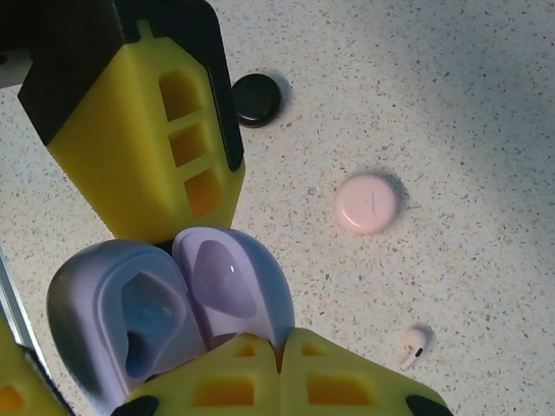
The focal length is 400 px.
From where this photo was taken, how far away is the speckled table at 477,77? 33.5 cm
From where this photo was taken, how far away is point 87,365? 7.8 cm
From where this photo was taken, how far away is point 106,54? 8.0 cm
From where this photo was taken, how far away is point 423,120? 33.6 cm
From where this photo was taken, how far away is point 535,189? 31.2 cm
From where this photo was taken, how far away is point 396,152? 33.5 cm
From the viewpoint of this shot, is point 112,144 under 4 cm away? no
